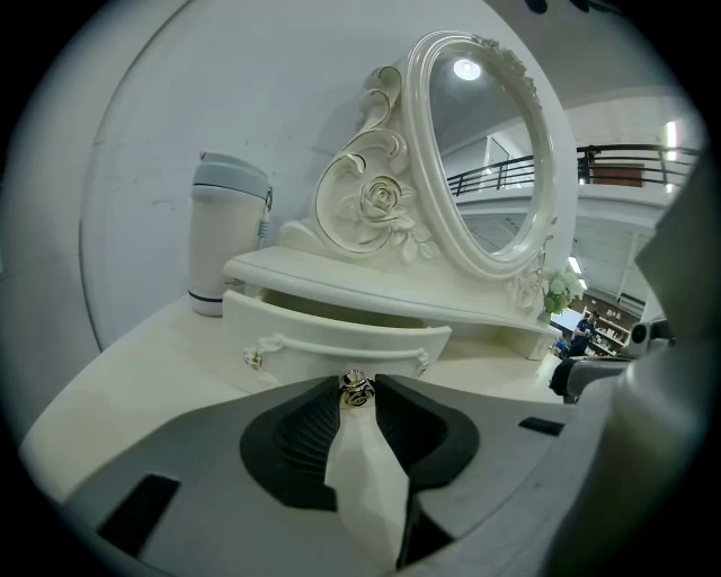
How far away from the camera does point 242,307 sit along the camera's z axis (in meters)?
0.097

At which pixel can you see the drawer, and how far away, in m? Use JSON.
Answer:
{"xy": [337, 335], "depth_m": 0.106}

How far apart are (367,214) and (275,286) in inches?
6.34

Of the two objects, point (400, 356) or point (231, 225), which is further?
point (231, 225)

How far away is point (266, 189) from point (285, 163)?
9.3 cm

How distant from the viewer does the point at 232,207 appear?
0.139 m

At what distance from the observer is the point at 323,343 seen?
0.105 meters

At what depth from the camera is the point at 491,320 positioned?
181mm

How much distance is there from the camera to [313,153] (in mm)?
227

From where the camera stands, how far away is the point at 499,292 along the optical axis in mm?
352

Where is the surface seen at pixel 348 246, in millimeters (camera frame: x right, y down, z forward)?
(-18, -58, 234)

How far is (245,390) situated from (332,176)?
0.832ft

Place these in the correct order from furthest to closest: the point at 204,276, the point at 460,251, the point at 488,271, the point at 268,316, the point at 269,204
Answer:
the point at 488,271
the point at 460,251
the point at 269,204
the point at 204,276
the point at 268,316

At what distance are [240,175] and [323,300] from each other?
154 millimetres

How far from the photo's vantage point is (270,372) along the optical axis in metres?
0.107

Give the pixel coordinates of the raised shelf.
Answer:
[337, 277]

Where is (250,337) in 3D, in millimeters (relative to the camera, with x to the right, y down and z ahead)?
(-75, 34, 101)

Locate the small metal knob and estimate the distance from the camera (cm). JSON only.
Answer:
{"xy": [356, 390], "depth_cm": 10.4}

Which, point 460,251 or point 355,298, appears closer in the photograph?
point 355,298

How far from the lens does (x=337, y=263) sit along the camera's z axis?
21.8 centimetres
